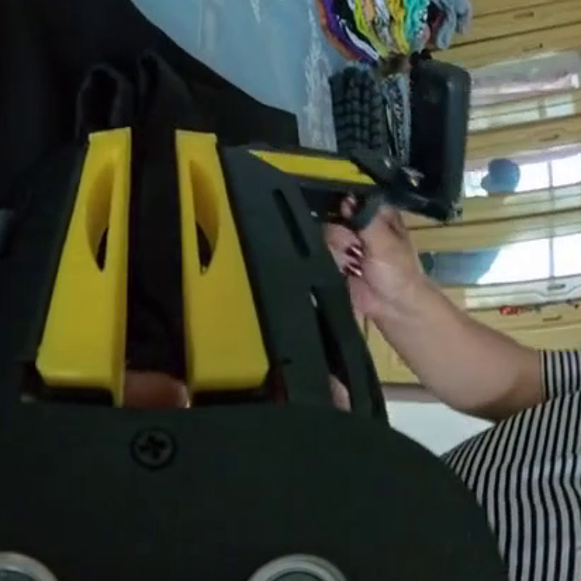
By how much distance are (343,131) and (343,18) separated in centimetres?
32.8

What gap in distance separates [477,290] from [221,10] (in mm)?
2001

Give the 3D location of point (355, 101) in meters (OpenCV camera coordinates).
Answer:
(0.179, -0.438, 0.906)

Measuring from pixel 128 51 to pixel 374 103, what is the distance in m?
0.79

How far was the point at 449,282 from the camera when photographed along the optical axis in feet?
7.00

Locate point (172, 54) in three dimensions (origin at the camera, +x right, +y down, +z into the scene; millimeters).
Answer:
(-98, -210, 300)

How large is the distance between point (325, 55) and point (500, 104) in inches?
50.88

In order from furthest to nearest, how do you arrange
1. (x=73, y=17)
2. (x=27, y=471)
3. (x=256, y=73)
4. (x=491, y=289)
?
(x=491, y=289), (x=256, y=73), (x=73, y=17), (x=27, y=471)

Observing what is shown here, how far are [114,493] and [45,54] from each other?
249 millimetres

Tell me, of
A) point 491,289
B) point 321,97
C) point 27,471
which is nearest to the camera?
point 27,471

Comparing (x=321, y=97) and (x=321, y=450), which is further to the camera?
(x=321, y=97)

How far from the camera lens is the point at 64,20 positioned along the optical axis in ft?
0.60

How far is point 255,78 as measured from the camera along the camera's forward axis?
0.54 m

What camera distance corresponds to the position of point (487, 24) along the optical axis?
5.260ft

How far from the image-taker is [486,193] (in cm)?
193.0

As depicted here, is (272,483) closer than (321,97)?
Yes

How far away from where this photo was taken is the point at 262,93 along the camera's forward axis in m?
0.56

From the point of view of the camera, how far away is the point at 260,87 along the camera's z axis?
1.830 feet

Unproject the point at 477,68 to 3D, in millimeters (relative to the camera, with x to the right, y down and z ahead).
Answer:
(999, -963, 1699)

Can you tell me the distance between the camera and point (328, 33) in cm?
96.1

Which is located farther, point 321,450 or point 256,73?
point 256,73

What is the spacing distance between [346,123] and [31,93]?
0.87m

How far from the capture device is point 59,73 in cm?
19.5
